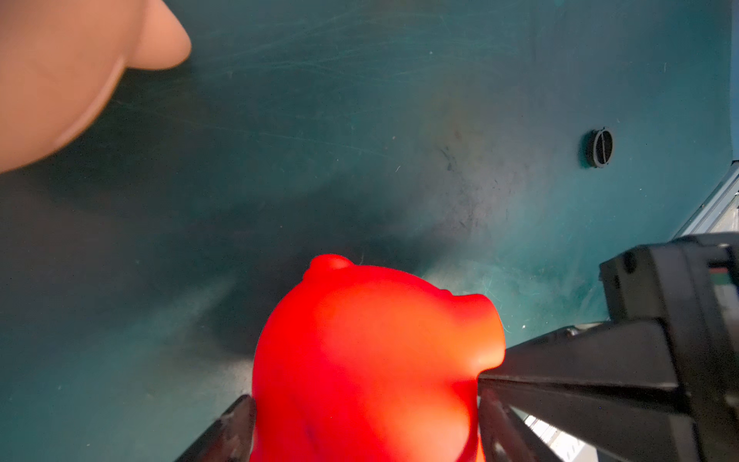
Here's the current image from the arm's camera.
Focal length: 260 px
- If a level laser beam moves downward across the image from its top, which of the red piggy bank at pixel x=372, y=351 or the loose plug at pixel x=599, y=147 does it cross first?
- the loose plug
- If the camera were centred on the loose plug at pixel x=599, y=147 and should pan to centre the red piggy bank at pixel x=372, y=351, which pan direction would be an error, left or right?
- right
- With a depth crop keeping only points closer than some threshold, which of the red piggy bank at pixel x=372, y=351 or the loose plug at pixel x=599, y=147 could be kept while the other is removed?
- the red piggy bank
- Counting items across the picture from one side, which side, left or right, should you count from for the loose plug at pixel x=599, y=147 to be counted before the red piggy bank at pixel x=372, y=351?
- right
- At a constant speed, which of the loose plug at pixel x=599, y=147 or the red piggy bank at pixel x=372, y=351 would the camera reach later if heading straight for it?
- the loose plug
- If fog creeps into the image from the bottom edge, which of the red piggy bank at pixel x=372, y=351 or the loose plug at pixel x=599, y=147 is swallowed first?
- the red piggy bank
